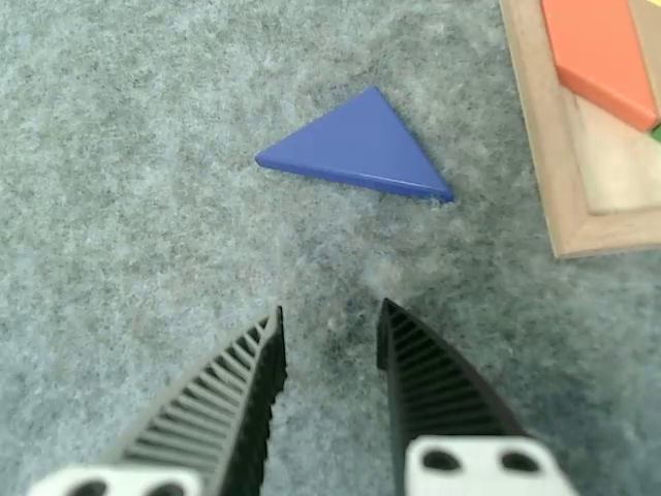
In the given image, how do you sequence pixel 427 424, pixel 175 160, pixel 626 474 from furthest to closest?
pixel 175 160 → pixel 626 474 → pixel 427 424

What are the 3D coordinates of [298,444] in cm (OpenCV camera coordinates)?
(-0.7, 6.4, 14.9)

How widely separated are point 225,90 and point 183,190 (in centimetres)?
4.4

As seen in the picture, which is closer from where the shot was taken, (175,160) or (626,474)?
(626,474)

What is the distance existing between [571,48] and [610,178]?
0.046 m

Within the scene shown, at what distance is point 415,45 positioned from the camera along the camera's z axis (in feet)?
0.587

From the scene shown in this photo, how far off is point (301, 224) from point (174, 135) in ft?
0.210

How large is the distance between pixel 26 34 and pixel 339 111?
0.493 ft

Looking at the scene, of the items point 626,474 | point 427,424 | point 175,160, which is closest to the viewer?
point 427,424

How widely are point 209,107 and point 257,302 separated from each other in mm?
80

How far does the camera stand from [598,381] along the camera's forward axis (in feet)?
0.455

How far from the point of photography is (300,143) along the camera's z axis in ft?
0.551

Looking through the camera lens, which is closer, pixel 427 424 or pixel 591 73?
pixel 427 424

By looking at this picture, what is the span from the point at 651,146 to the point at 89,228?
0.197 metres

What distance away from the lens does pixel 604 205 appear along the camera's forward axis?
0.148 meters

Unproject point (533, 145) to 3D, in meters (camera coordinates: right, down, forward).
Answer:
(0.071, -0.033, 0.158)

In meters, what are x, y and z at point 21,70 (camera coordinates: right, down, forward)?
(-0.130, -0.075, 0.204)

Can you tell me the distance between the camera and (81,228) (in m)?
0.179

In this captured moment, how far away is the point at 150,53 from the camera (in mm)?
195

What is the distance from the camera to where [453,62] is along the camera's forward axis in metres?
0.175

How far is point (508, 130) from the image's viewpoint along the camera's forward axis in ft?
0.540

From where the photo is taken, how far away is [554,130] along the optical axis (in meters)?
0.154

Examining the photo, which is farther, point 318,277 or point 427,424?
point 318,277
